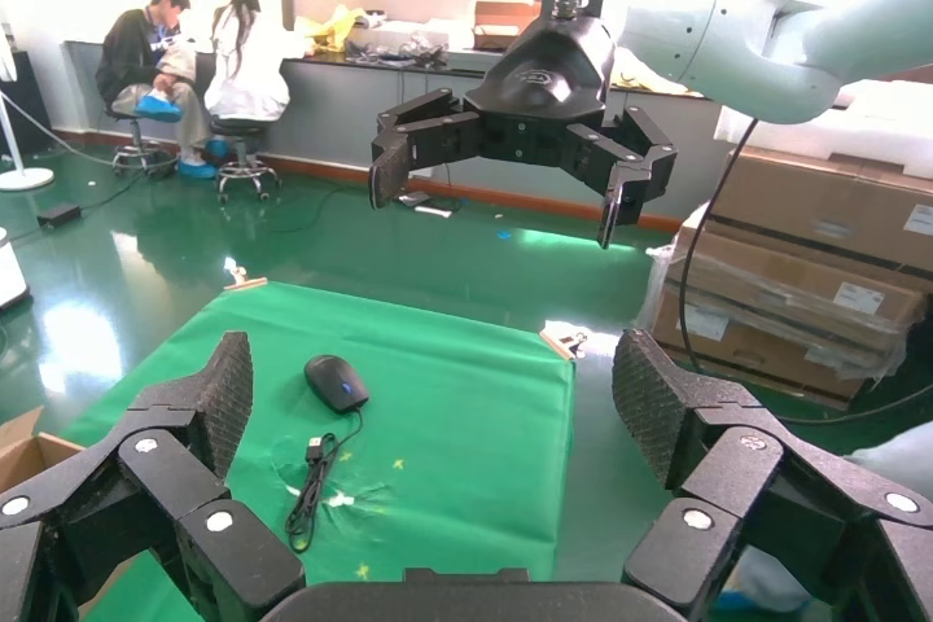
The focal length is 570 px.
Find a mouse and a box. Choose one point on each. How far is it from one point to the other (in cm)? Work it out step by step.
Mouse: pixel (334, 381), depth ≈ 73.2 cm
Box: pixel (849, 214), depth ≈ 152.4 cm
Difference in the image plane ≈ 136.2 cm
Depth difference = 152.4 - 73.2 = 79.2 cm
Distance = √(difference in the image plane² + depth difference²) = √(136.2² + 79.2²) = 157.6 cm
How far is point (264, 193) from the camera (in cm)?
342.4
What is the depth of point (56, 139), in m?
4.035
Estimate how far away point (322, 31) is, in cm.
326.6
